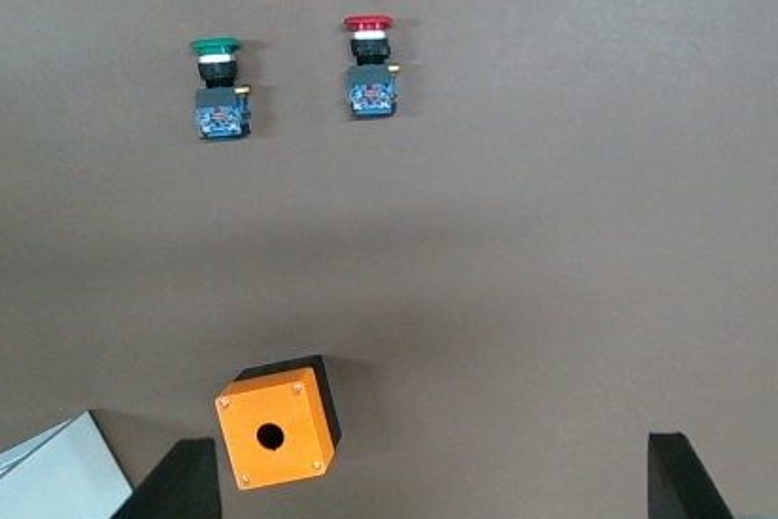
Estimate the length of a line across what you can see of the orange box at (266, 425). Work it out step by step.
Physical span ~ 8.8 cm
Edges: (223, 435), (334, 411)
Span in pixels = sqrt((334 - 223)**2 + (435 - 411)**2) = 114 px
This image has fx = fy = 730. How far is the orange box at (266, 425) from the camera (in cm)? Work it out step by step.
Distance from the camera = focal length * physical span / span in pixels = 730 * 8.8 / 114 = 56.4 cm
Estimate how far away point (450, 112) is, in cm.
60.0
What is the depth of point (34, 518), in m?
0.516
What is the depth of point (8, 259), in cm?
62.0
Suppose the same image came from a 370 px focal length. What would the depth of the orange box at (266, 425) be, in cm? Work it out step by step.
Distance from the camera = focal length * physical span / span in pixels = 370 * 8.8 / 114 = 28.6 cm
